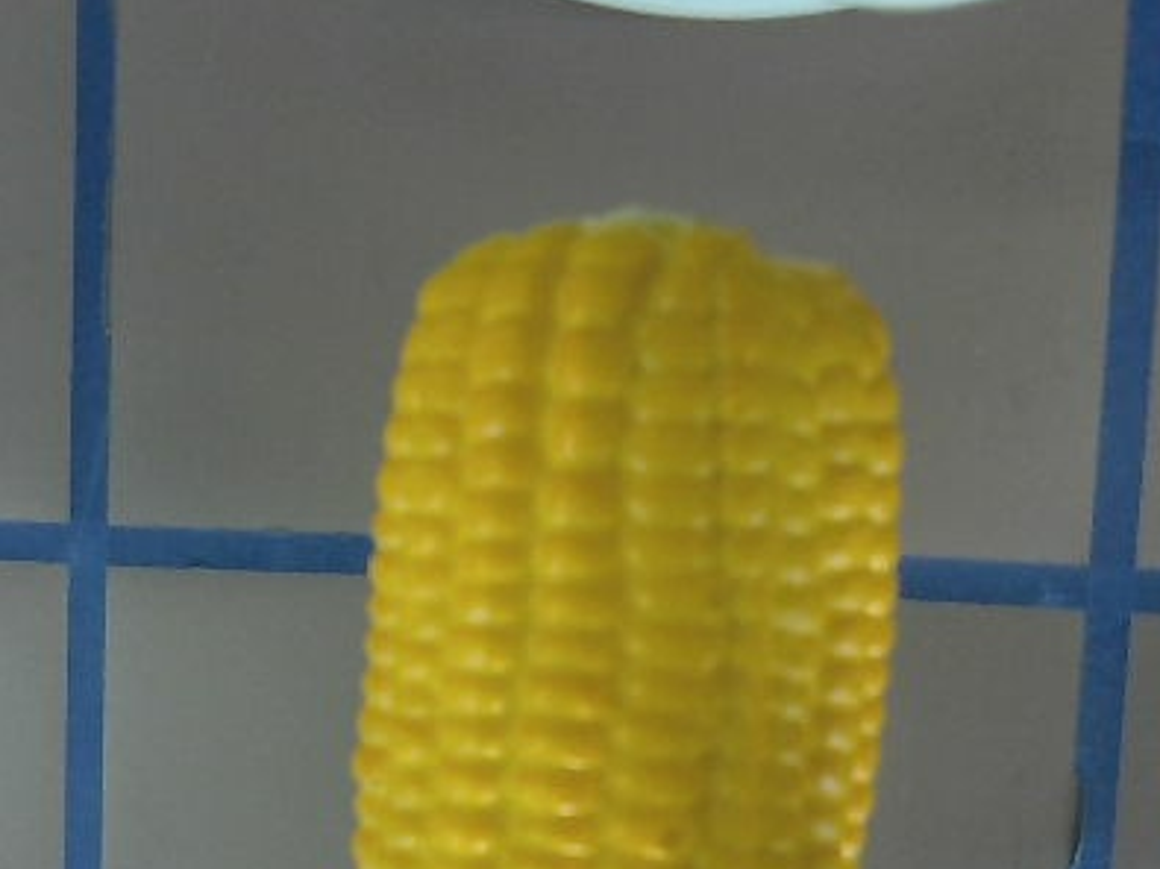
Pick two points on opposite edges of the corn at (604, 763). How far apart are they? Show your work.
Real size ≈ 4.8 cm
Opposite edges: (360, 744), (870, 784)
Size in pixels = √((870 - 360)² + (784 - 744)²) = 512 px
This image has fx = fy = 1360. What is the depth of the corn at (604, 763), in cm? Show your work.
Depth = focal length × real size / size in pixels = 1360 × 4.8 / 512 = 12.8 cm
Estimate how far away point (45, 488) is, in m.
0.333
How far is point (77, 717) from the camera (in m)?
0.336
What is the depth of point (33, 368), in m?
0.330
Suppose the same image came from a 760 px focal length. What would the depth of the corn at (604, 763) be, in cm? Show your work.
Depth = focal length × real size / size in pixels = 760 × 4.8 / 512 = 7.1 cm
